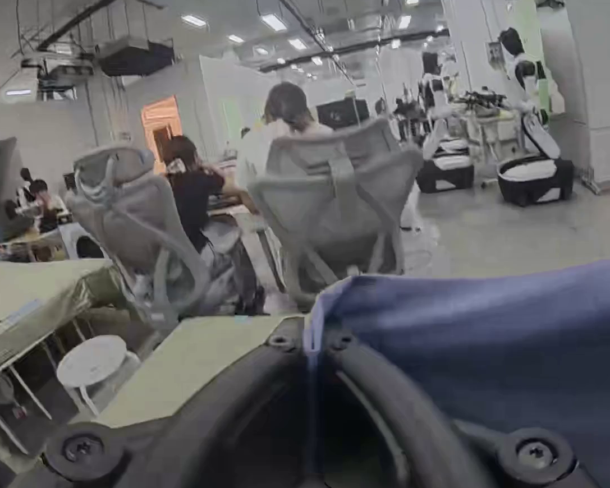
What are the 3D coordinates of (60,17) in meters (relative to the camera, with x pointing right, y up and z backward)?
(-5.367, 4.530, -4.270)

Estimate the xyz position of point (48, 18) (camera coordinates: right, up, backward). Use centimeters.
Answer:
(-554.1, 441.5, -407.8)

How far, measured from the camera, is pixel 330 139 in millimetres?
788

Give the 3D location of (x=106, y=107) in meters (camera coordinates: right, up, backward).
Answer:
(-4.493, 2.862, -5.815)

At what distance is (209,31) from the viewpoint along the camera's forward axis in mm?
6239

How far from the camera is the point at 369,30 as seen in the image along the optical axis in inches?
259.40

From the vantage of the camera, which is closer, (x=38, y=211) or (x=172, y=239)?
(x=172, y=239)

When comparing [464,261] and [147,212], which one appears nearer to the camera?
[147,212]

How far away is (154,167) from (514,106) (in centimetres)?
260.5

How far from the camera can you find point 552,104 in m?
2.37

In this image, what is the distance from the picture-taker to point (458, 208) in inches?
108.48

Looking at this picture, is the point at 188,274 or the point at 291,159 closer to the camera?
the point at 291,159

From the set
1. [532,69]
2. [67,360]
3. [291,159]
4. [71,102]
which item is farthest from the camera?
[71,102]

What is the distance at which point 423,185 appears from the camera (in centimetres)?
335.5

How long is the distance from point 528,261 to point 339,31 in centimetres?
746.6

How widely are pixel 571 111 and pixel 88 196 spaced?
147.71 inches

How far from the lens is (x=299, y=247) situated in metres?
1.05

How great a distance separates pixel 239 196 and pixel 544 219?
225.3 cm

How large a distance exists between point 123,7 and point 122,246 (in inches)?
269.67

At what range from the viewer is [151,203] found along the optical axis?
1.05m

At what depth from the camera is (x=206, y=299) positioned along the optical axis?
4.428 ft

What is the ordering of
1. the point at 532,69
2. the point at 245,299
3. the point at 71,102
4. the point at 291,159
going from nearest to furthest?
1. the point at 291,159
2. the point at 245,299
3. the point at 532,69
4. the point at 71,102

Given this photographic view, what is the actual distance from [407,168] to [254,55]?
7.54m
